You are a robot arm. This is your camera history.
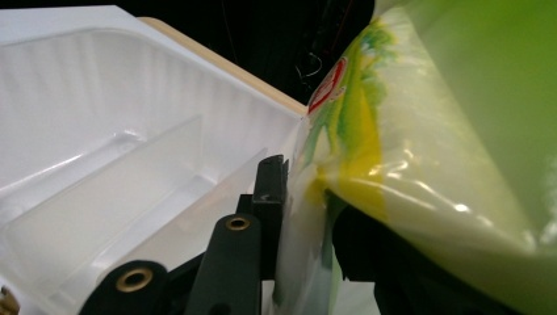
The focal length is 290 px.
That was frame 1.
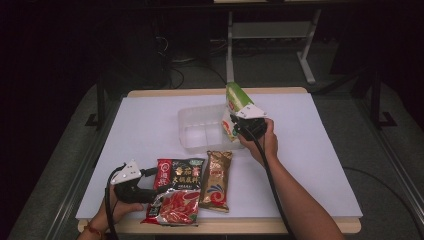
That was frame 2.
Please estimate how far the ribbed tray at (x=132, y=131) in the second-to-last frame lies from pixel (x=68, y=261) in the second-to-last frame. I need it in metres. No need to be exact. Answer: 0.13
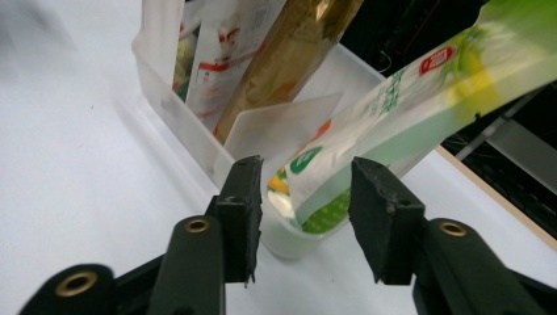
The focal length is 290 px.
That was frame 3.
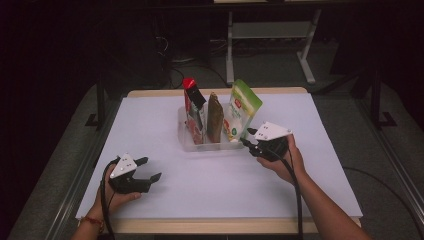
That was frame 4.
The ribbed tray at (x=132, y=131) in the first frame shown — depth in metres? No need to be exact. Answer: 0.25
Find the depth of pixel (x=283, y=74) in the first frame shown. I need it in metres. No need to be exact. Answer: 1.30
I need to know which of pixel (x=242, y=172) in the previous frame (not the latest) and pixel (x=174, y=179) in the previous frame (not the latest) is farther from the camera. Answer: pixel (x=174, y=179) in the previous frame (not the latest)
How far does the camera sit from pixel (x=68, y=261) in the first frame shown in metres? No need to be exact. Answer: 0.15
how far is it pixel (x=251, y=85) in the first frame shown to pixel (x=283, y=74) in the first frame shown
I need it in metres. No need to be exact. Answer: 0.93
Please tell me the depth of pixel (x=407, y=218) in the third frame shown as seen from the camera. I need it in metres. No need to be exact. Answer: 0.07
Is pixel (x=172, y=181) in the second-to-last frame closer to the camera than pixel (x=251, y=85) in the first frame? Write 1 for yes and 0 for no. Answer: 1
